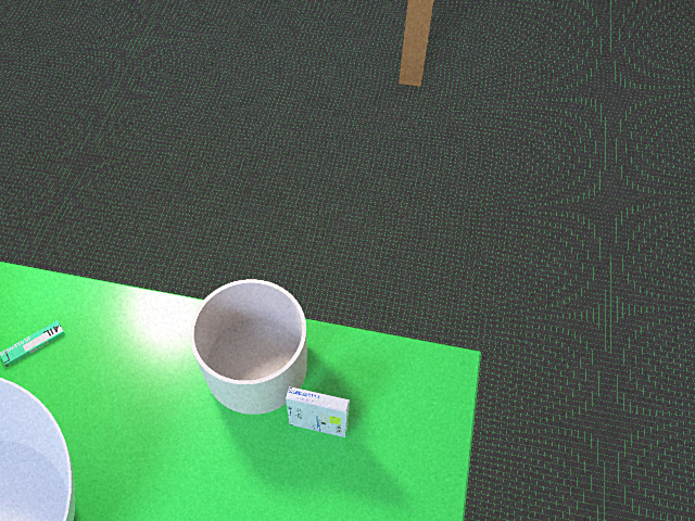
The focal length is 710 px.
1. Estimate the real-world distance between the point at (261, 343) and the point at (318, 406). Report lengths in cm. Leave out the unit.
12.5
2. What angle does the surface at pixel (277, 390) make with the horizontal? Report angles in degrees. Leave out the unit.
89
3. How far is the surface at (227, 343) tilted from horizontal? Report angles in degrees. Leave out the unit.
0
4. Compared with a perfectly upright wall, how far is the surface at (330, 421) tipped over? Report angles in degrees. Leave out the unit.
0
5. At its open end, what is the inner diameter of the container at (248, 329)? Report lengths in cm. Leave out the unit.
10.1
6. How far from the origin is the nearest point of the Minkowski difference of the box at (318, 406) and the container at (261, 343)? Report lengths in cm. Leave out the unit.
1.1
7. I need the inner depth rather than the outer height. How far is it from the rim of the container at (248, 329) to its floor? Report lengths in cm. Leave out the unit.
7.4
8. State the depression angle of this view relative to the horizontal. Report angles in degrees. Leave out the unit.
58
